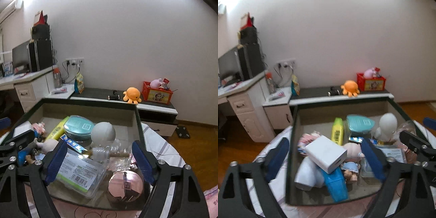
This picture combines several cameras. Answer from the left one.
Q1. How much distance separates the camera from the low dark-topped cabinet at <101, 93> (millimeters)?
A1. 1151 mm

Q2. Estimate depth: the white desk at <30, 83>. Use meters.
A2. 0.746 m

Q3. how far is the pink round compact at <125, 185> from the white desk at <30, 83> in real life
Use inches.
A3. 41.1 in

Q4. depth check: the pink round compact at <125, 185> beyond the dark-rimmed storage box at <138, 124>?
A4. nope

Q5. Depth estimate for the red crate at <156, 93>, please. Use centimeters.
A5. 102.2 cm

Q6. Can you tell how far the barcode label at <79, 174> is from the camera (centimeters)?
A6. 12.4 cm

